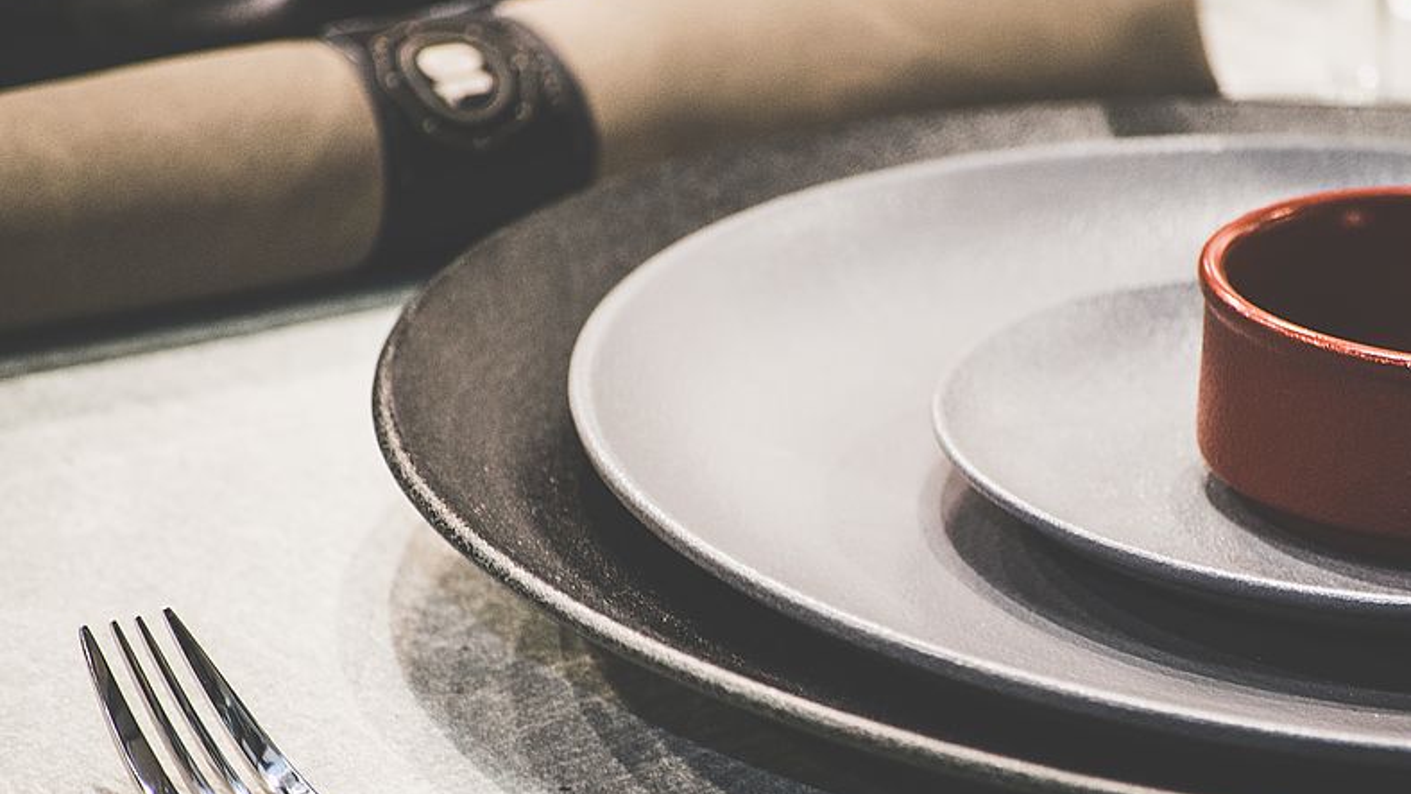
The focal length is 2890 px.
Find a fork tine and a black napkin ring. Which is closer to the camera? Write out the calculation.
Fork tine: pixel (138, 746), depth ≈ 43.8 cm
Black napkin ring: pixel (466, 124), depth ≈ 64.1 cm
Compare the depths: 43.8 < 64.1
Closer: fork tine
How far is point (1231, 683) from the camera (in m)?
0.418
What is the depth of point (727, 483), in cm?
47.5
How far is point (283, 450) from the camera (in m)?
0.571
